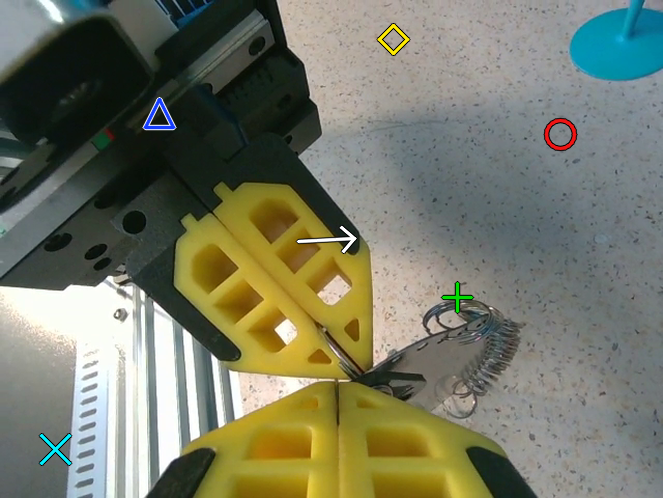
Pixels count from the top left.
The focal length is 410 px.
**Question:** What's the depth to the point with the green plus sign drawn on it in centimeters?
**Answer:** 28.7

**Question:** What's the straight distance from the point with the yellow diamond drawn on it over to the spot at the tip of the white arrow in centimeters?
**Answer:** 37.1

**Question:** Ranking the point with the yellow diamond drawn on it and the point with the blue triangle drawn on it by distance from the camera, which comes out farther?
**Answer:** point with the yellow diamond drawn on it

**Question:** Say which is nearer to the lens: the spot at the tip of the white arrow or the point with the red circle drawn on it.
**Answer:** spot at the tip of the white arrow

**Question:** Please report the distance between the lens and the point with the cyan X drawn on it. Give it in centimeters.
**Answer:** 34.9

